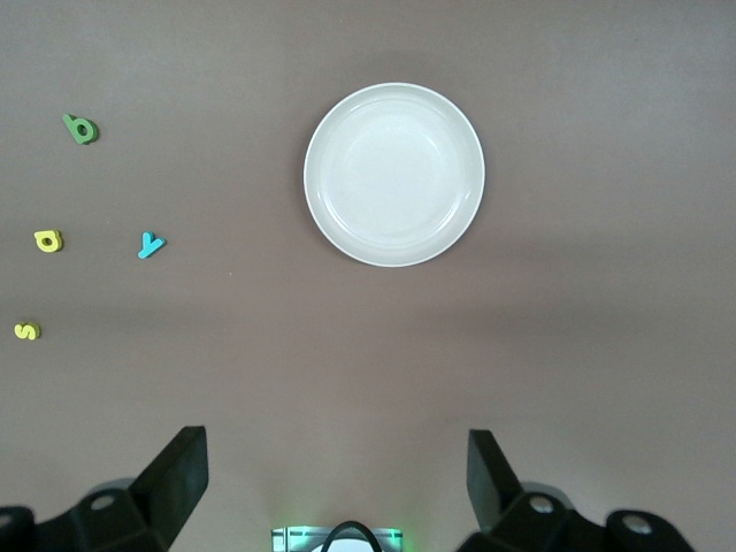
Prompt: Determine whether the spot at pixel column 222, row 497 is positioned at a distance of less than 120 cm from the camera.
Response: Yes.

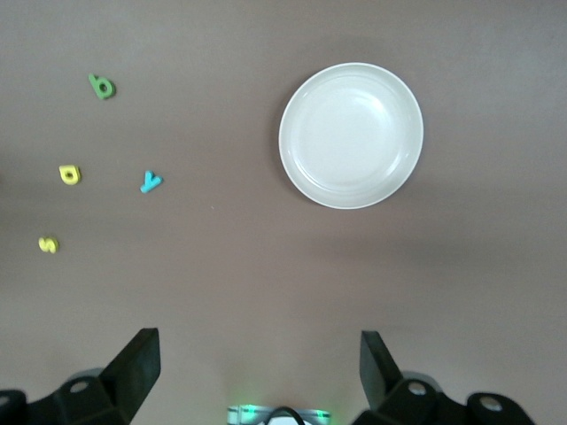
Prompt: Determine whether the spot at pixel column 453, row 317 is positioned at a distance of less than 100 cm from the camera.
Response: Yes.

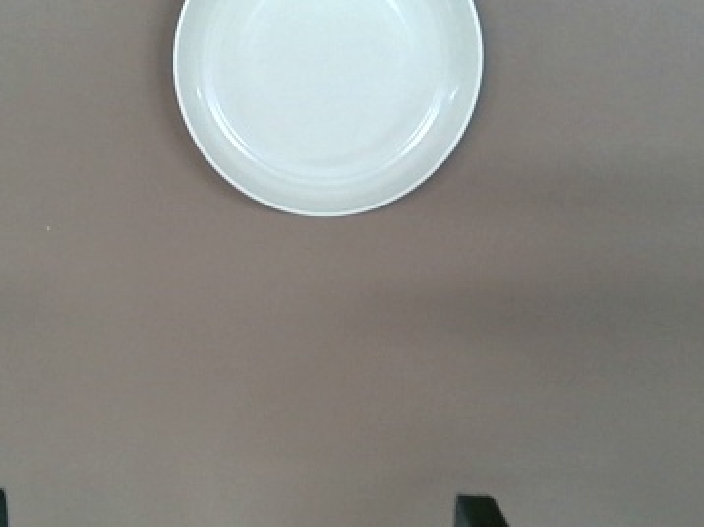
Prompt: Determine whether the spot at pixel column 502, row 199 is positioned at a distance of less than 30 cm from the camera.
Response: No.

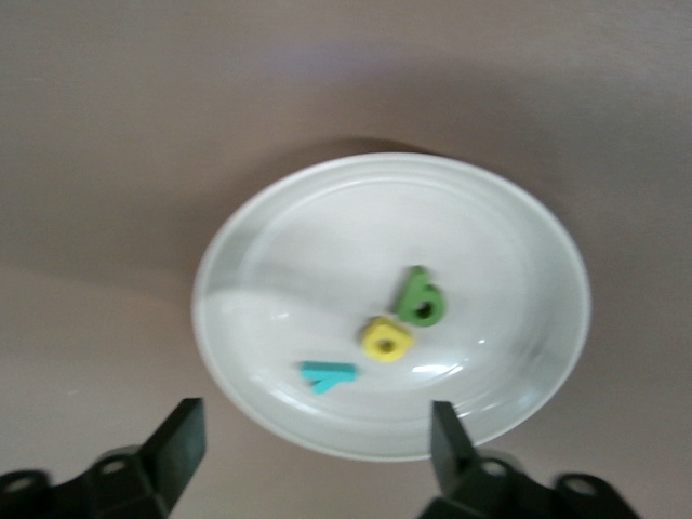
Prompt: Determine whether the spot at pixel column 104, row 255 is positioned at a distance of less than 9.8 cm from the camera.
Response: No.

